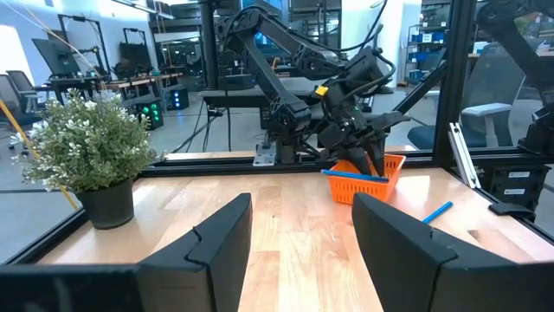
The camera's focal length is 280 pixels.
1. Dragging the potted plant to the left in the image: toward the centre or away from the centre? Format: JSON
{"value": "away from the centre"}
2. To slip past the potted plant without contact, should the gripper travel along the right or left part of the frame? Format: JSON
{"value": "right"}
